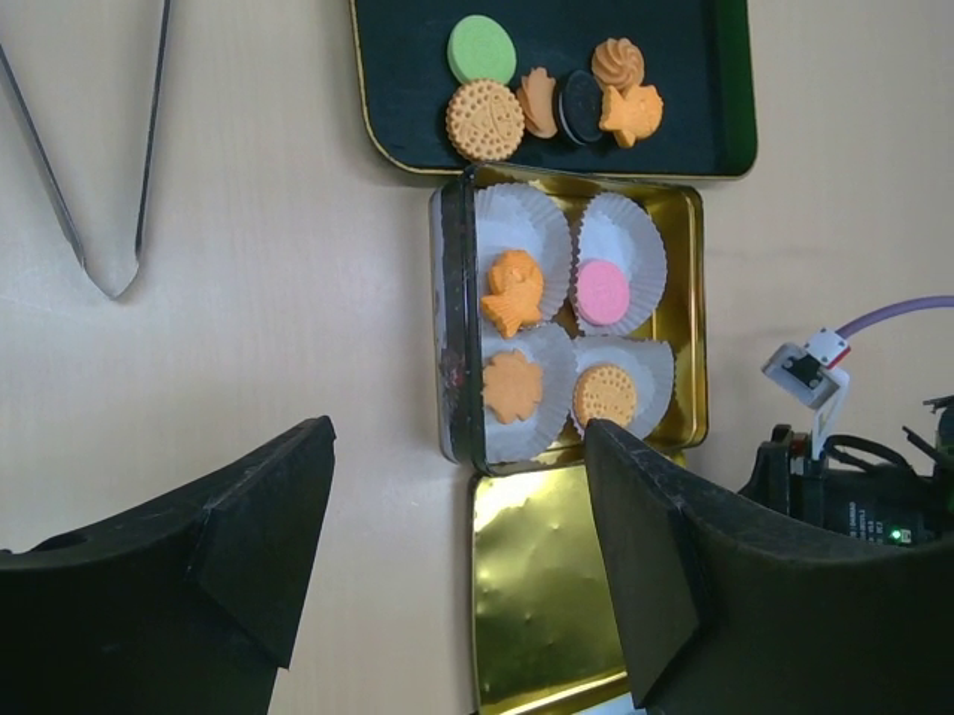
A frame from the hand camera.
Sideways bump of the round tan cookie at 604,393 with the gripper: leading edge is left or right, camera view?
right
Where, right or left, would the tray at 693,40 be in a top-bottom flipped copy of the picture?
right
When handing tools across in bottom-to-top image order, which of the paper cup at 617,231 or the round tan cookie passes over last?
the paper cup
